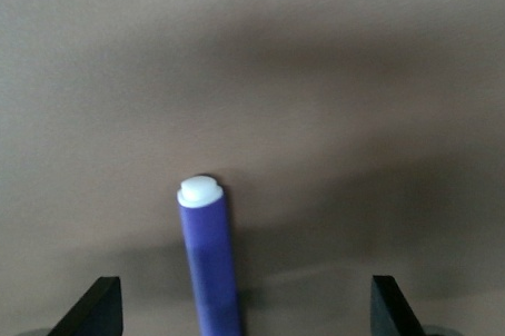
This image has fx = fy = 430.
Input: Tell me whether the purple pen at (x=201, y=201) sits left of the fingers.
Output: Yep.
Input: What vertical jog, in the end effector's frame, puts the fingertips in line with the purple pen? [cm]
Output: Up by 3.8 centimetres.
